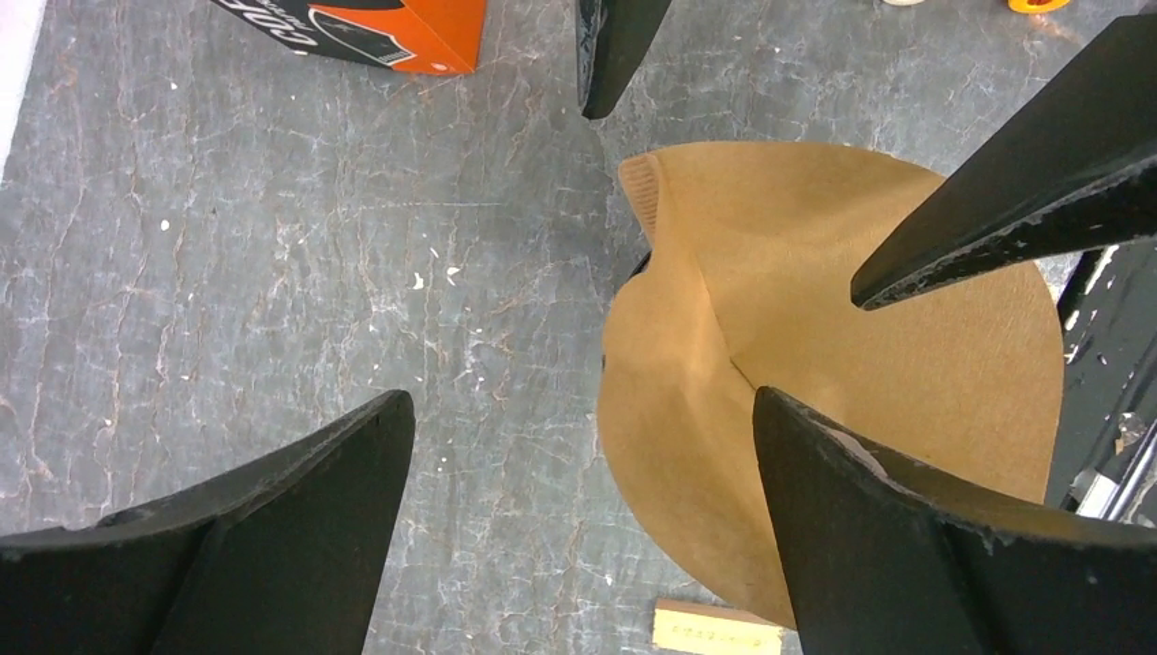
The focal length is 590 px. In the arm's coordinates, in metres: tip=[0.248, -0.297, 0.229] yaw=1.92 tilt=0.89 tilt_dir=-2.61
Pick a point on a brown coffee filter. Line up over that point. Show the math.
Brown coffee filter: at (873, 370)
Spot straight below the gripper: (659, 354)
Offset right in the picture ~ 0.076 m
Offset up in the picture ~ 0.006 m, ignoring height (the point only appears below the landing spot because of the viewpoint)
Picture right, in the arm's axes = (cos(yaw), sin(yaw)) = (cos(1.92), sin(1.92)) = (-0.342, 0.940)
Picture up, in the arm's axes = (-sin(yaw), cos(yaw)) = (-0.940, -0.342)
Move = offset right * picture right + offset up * picture up = 0.076 * (-0.342, 0.940) + 0.006 * (-0.940, -0.342) = (-0.032, 0.069) m
Target = tip + move = (0.248, -0.297) + (-0.032, 0.069) = (0.216, -0.228) m
Distance to move = sqrt((-0.032)**2 + 0.069**2) = 0.076 m
Lined up before the move (within 0.02 m)? 0.076 >= 0.02, so no
